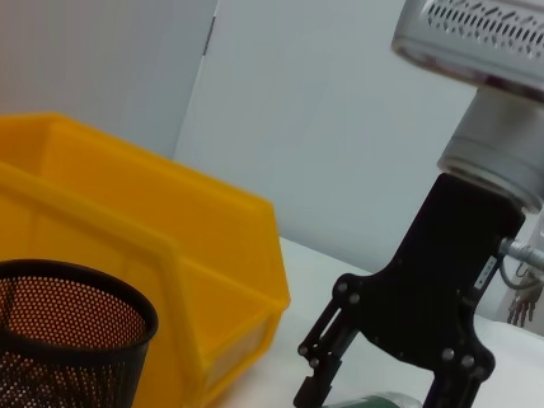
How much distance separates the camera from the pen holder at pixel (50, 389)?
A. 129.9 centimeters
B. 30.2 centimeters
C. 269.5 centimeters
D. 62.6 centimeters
B

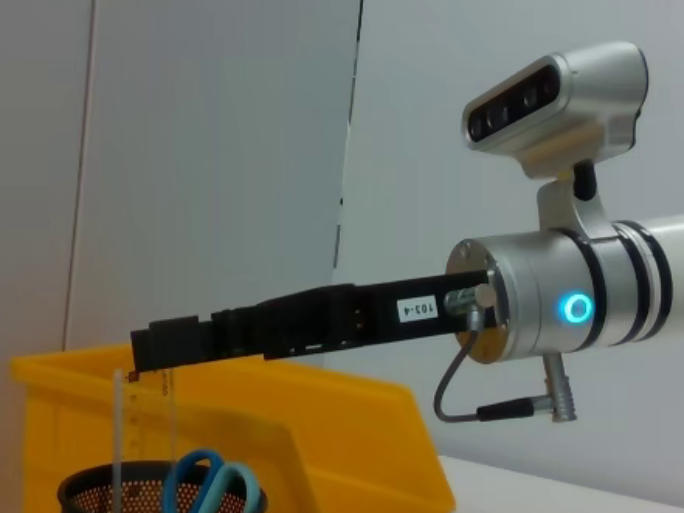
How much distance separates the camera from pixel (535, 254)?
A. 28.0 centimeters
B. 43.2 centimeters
B

